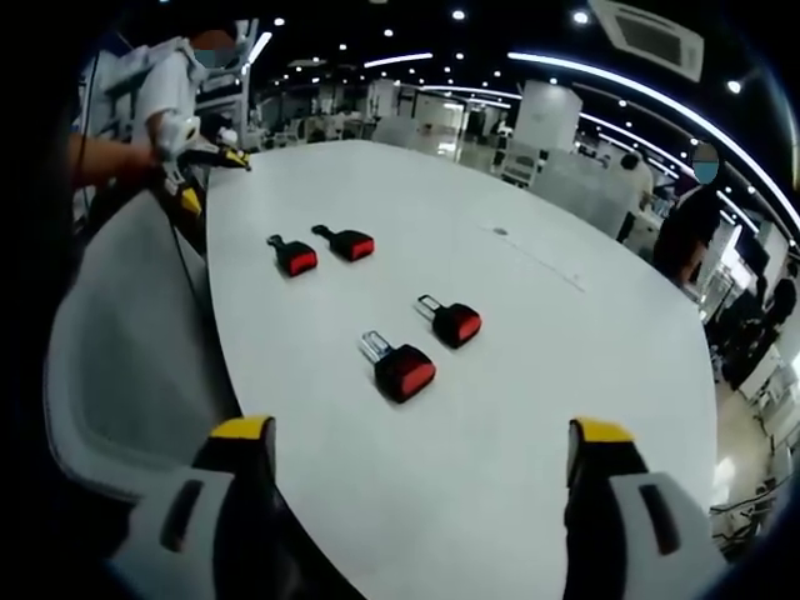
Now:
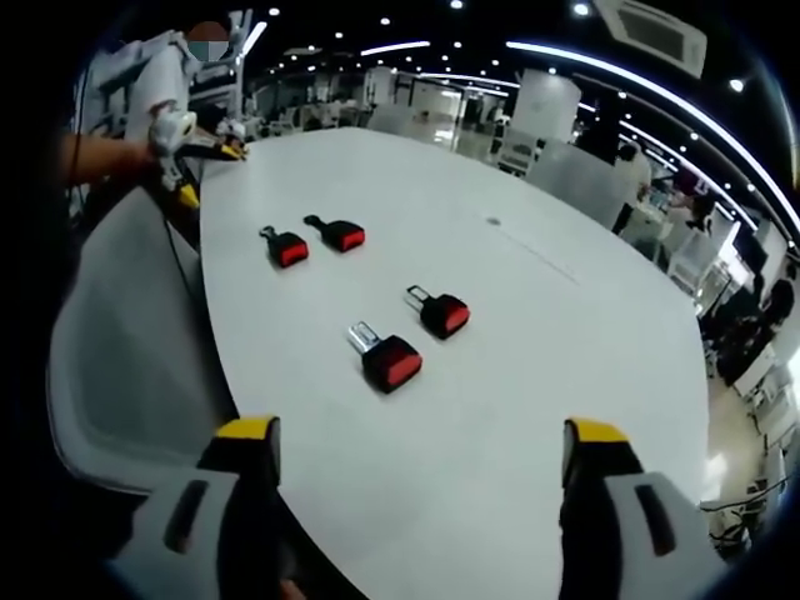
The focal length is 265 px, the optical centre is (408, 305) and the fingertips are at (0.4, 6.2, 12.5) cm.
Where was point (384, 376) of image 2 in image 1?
[398, 385]
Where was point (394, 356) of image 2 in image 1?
[408, 365]
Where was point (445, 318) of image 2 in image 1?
[457, 327]
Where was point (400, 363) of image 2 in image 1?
[414, 372]
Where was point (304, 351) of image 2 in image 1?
[314, 360]
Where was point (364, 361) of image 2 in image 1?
[376, 371]
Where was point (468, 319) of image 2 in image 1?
[480, 328]
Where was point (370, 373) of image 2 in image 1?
[383, 382]
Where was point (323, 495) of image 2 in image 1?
[332, 507]
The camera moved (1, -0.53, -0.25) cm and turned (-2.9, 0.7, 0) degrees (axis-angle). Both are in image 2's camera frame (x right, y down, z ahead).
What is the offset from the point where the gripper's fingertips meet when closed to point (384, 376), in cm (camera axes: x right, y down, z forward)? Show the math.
Match in image 1: (398, 385)
Lens distortion: small
With the camera's turn undone = (398, 385) rotated by (2.9, -0.7, 0) degrees = (395, 371)
Disparity in x = 395 - 384 = 11 px
Pixels from centre = 395 - 408 = -13 px
Depth = (focal length × move right - pixels from centre × move ahead) / disparity = (265 × 1 - (-13) × (-0.25)) / 11 = (265 - 3.25) / 11 = 261.75 / 11 = 23.8 cm
Right of the camera = (x - centre x) × depth / focal length = (384 - 408) × 23.8 / 265 = -2.2 cm
Down from the camera = (y - centre y) × depth / focal length = (376 - 305) × 23.8 / 265 = 6.4 cm
Offset = (right, down, depth) - fingertips = (-2.2, 6.4, 23.8) - (0.4, 6.2, 12.5) = (-2.6, 0.2, 11.3) cm
If I closed now, would that point be between the fingertips? no
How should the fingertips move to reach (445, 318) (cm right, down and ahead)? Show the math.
Match in image 1: (457, 327)
Lens distortion: small
With the camera's turn undone = (457, 327) rotated by (2.9, -0.7, 0) degrees = (454, 314)
Disparity in x = 454 - 445 = 9 px, too small to triangulate
Depth ≈ 30.3 cm
Right of the camera = (x - centre x) × depth / focal length = (445 - 408) × 30.3 / 265 = 4.2 cm
Down from the camera = (y - centre y) × depth / focal length = (318 - 305) × 30.3 / 265 = 1.5 cm
Offset = (right, down, depth) - fingertips = (4.2, 1.5, 30.3) - (0.4, 6.2, 12.5) = (3.8, -4.7, 17.8) cm
If I closed now, would that point be between the fingertips? no
